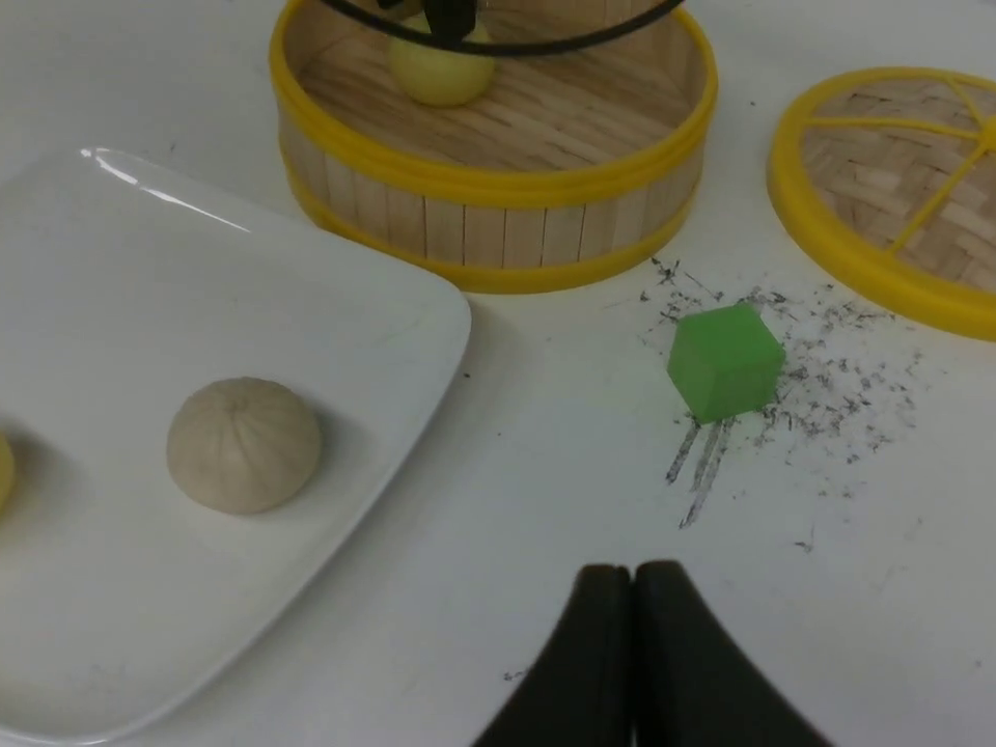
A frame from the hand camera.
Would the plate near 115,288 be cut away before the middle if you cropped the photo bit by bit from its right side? no
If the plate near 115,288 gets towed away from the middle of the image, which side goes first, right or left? left
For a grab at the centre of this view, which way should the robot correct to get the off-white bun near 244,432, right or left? left
